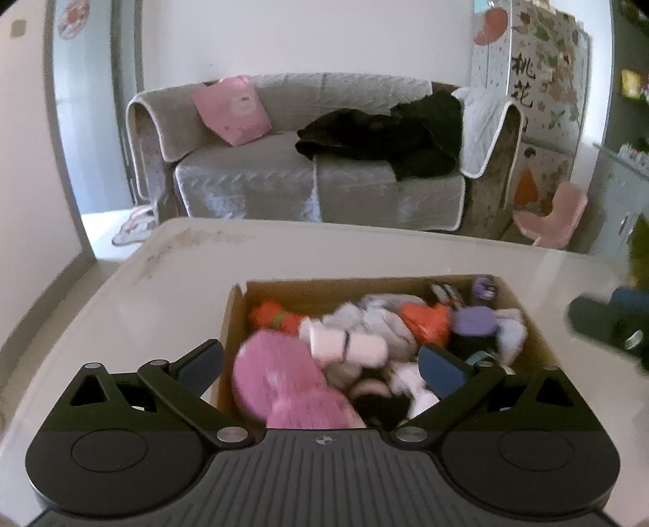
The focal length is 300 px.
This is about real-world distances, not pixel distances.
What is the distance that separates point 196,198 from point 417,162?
91.4 cm

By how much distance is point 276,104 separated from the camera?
142.8 centimetres

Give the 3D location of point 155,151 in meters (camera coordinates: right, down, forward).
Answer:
(-0.730, -0.541, 1.081)

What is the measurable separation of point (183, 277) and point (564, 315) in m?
0.59

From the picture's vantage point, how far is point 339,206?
3.734ft

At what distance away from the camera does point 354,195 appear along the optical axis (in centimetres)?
110.9

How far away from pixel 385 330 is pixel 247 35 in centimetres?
182.3

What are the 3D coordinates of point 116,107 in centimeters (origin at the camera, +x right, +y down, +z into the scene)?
(-134.5, -109.3, 139.1)

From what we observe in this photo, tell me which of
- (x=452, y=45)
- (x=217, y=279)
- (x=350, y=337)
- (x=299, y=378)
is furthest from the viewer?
(x=452, y=45)

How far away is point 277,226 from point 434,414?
50.7 cm

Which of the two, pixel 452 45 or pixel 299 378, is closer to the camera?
pixel 299 378

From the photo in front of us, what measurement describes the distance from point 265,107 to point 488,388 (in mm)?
1696

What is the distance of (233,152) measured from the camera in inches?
48.15

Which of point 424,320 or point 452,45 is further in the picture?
point 452,45

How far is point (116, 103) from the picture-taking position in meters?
1.38

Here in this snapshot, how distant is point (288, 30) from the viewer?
1.28m

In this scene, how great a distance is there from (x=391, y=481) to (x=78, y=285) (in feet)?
5.43

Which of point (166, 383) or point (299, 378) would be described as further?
point (299, 378)

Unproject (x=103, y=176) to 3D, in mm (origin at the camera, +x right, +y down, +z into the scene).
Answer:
(-1571, -708, 1654)

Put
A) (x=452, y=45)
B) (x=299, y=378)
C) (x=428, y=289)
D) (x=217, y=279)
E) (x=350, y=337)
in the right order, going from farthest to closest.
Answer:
(x=452, y=45) → (x=217, y=279) → (x=428, y=289) → (x=350, y=337) → (x=299, y=378)

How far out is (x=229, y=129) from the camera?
127.5 cm

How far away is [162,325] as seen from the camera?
0.34 meters

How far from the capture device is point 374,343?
0.25 metres
